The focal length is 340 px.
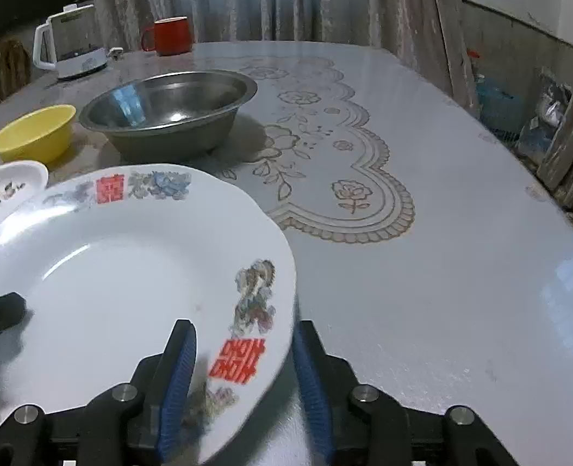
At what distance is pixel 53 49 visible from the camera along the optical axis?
0.526 metres

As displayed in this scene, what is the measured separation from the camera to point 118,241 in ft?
0.610

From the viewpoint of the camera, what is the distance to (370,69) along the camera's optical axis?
0.580 meters

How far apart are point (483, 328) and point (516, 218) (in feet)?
0.466

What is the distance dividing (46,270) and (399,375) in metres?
0.212

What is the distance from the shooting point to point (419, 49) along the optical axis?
1431mm

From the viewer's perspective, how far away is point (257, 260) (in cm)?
15.7

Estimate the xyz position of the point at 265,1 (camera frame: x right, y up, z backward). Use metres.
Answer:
(-0.070, 1.261, -1.504)

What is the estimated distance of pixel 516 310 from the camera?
18.1 cm

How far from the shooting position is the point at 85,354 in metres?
0.136

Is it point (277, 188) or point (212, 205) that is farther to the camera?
point (277, 188)

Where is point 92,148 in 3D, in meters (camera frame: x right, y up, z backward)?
(-0.212, 0.096, -0.317)

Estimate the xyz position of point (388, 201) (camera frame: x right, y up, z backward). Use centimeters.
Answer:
(8.2, 2.5, -25.7)

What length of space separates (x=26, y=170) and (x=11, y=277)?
6.09 inches

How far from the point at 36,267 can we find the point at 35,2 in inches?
93.65

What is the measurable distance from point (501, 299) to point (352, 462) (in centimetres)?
17.9

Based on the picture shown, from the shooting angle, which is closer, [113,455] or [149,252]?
[113,455]

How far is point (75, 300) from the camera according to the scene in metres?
0.158

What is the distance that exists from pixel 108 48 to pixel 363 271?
6.811 ft

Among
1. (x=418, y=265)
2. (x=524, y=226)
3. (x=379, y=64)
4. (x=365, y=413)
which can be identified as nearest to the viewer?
(x=365, y=413)

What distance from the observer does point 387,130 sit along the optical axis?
360mm

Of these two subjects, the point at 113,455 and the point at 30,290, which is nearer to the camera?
the point at 113,455

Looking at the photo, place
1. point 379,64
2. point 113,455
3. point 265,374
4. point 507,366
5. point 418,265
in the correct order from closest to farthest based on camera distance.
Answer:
point 113,455, point 265,374, point 507,366, point 418,265, point 379,64
